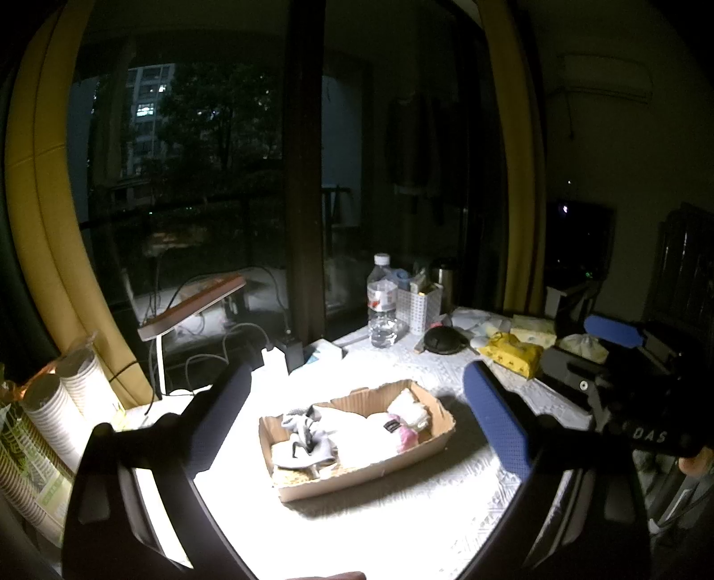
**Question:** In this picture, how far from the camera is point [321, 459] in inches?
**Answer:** 11.6

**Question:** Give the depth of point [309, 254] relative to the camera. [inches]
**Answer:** 24.7

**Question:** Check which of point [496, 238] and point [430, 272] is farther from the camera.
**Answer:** point [496, 238]

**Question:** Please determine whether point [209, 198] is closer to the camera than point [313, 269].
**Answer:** Yes.

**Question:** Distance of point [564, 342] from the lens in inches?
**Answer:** 20.2

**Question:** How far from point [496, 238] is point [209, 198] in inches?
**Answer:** 39.3

